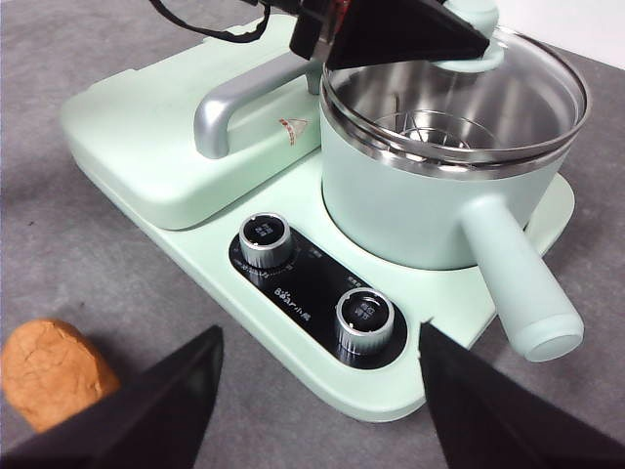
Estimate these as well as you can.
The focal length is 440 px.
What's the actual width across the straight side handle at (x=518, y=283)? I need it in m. The width across the straight side handle at (x=518, y=283) works out to 0.030 m.
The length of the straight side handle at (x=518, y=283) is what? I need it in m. Measured along its longest side, the straight side handle at (x=518, y=283) is about 0.087 m.
